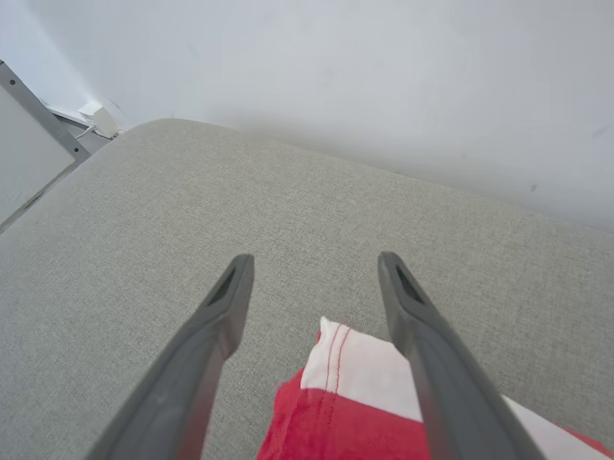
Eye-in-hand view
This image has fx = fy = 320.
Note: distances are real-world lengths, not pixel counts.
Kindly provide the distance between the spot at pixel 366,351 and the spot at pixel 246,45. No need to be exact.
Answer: The distance is about 19 inches.
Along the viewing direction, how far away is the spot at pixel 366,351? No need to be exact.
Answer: It's 6 inches away.
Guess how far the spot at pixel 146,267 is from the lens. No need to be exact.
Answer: The spot at pixel 146,267 sits about 11 inches away.
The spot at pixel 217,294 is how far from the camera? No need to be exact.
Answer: The spot at pixel 217,294 sits about 4 inches away.
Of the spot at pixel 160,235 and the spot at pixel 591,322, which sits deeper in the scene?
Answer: The spot at pixel 160,235 is deeper.
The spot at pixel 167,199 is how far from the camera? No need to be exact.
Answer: Close to 13 inches.
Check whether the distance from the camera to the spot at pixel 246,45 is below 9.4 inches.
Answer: No.
